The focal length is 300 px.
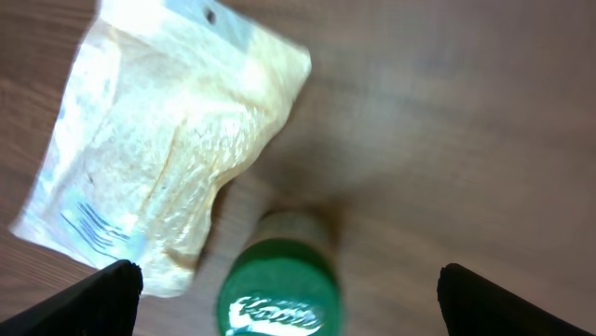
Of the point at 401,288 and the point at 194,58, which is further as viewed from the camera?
the point at 401,288

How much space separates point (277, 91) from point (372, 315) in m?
0.186

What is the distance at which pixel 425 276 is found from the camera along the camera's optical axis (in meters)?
0.230

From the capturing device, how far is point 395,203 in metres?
0.223

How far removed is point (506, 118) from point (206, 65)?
0.684ft

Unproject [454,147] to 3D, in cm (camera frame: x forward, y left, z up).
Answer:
(21.4, -11.4, 1.4)

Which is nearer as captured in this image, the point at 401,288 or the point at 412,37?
the point at 412,37

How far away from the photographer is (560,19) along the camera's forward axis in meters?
0.198

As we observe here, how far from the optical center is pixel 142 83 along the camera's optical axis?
0.199 meters

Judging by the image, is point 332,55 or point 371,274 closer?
point 332,55

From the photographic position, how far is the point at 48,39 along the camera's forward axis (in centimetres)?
22.7

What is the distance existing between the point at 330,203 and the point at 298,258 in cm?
8.3

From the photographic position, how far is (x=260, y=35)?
0.184 meters

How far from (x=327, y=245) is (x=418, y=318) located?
108 mm

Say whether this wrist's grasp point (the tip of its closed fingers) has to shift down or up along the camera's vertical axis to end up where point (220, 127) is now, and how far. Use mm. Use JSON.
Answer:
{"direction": "up", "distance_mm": 61}

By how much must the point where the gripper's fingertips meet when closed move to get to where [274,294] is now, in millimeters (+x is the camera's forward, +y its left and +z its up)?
(48, 10, -25)

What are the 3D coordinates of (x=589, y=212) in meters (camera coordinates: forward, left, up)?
(0.214, -0.209, -0.032)

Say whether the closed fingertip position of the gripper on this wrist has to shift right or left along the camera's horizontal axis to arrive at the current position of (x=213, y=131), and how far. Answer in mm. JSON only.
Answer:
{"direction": "left", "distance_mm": 54}

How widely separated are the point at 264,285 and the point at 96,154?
0.156 meters

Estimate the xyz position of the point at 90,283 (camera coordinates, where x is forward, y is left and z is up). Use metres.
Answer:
(0.072, 0.050, -0.028)

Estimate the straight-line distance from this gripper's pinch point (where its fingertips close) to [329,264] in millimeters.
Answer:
72

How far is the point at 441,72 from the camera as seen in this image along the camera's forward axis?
208mm

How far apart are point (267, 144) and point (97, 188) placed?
12.3 centimetres

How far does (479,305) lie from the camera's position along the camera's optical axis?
77mm

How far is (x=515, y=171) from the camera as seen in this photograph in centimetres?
21.4
